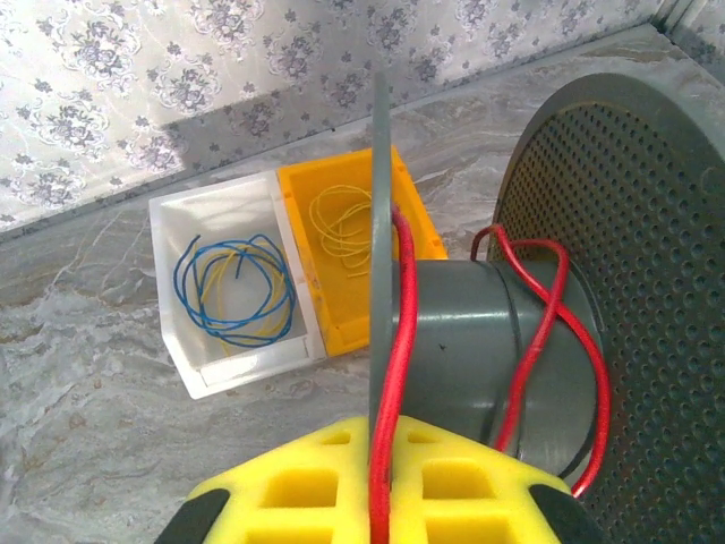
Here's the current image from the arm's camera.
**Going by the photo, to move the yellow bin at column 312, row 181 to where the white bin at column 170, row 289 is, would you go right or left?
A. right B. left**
B.

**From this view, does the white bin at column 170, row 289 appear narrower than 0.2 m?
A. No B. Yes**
B.

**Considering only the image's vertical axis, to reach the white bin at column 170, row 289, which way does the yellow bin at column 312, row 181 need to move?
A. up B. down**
B.

